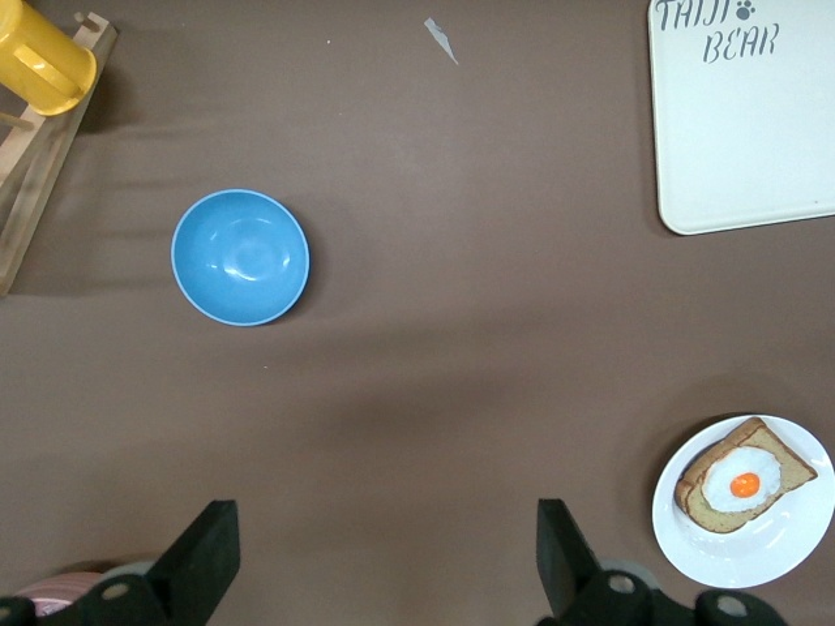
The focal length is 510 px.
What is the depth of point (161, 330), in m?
0.557
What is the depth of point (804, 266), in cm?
58.1
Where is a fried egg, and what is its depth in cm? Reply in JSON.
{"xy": [740, 481], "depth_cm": 57.4}
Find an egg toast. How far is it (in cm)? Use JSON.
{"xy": [752, 433], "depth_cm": 56.3}
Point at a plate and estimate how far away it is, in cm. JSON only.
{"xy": [239, 247], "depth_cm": 53.5}
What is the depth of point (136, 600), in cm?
10.0
